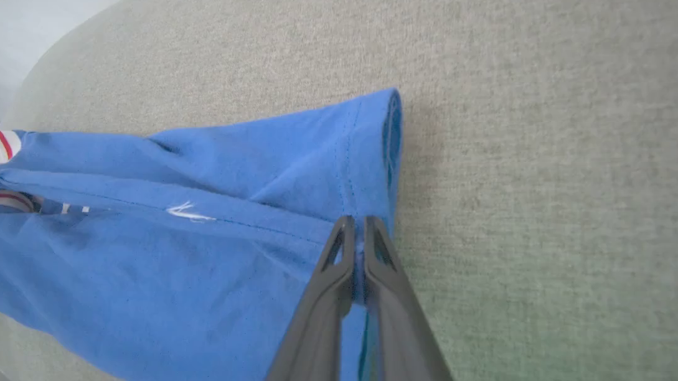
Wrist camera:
### What depth does the camera see pixel (77, 351) at (inches)?
7.0 inches

### Say the depth of pixel (433, 98). Give it in inches.
5.1 inches

### Can you tell me which is farther away, pixel (132, 294) or pixel (504, 127)?
Pixel (132, 294)

### Can you tell me whether pixel (540, 0) or pixel (308, 36) is closer to the camera?
Pixel (540, 0)

